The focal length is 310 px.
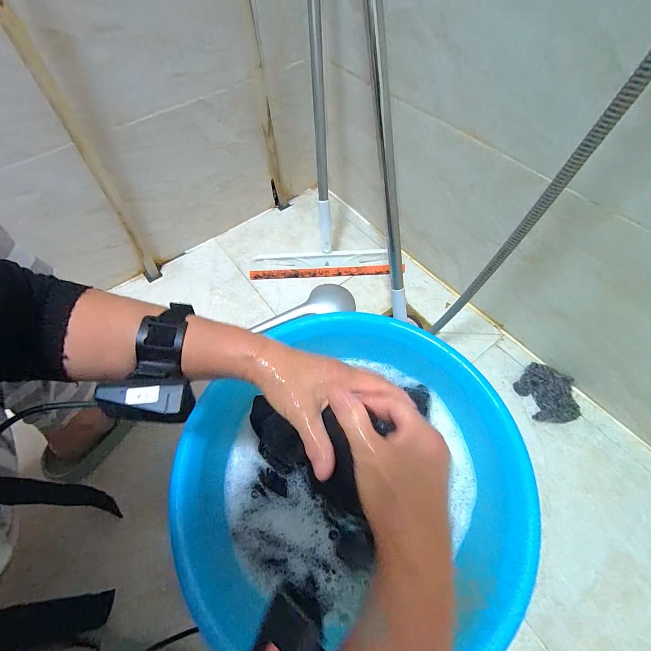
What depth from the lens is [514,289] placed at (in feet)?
1.790

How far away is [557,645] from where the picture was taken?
1.249 feet

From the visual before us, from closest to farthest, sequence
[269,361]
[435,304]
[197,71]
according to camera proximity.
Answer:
[269,361]
[197,71]
[435,304]

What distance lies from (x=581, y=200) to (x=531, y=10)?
21.6 cm

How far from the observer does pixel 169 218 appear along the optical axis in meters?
0.652

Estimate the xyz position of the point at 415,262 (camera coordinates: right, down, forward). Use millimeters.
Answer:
(207, -145, 709)

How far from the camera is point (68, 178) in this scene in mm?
499

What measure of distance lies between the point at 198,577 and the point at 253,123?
747 mm

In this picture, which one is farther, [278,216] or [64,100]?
[278,216]

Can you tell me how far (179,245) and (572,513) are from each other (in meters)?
0.869

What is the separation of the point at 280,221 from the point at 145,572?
720 millimetres

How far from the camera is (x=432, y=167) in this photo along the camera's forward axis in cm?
51.3

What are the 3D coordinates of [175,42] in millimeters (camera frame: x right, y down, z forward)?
(-220, -417, 455)

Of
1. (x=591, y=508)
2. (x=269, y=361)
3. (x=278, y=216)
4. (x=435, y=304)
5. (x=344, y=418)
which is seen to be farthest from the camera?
(x=278, y=216)

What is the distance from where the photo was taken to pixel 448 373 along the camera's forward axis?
43.7 cm

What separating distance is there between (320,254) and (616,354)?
52.9cm

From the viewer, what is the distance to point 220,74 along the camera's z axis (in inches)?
20.83

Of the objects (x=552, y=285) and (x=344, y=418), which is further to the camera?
(x=552, y=285)

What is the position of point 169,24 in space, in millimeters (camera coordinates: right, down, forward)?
(-220, -423, 435)

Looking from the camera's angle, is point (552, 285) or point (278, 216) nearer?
point (552, 285)

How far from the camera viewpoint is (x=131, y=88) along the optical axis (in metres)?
0.463

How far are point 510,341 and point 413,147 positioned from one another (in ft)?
1.303

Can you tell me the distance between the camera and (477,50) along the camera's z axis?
15.28 inches
